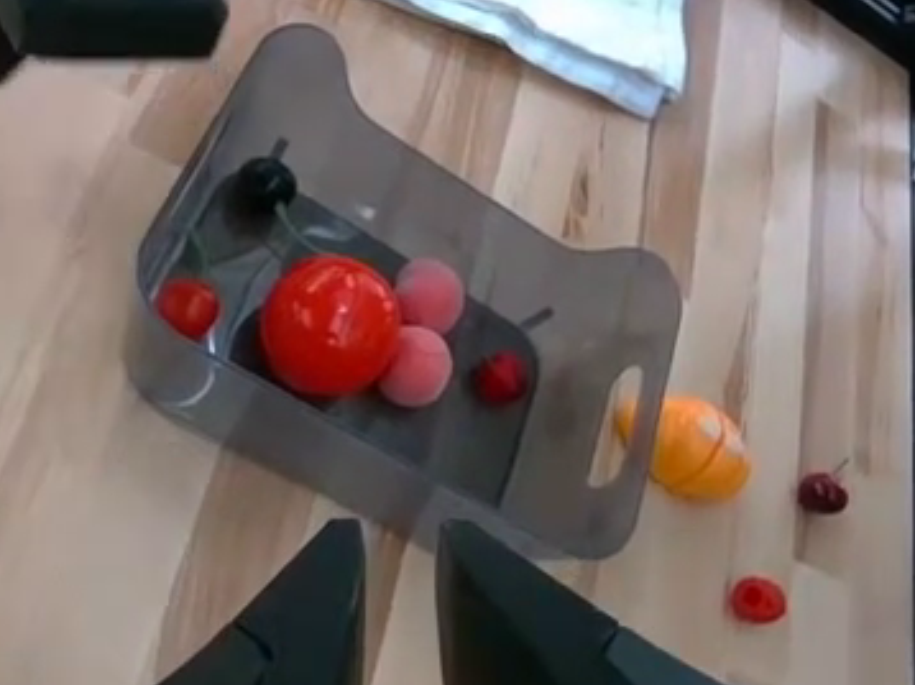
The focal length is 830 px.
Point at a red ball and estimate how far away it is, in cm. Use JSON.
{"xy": [328, 325], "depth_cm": 31.5}
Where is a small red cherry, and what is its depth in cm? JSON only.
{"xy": [499, 371], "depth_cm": 37.4}
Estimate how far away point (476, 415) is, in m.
0.380
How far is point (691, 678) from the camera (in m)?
0.066
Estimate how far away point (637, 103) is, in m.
0.482
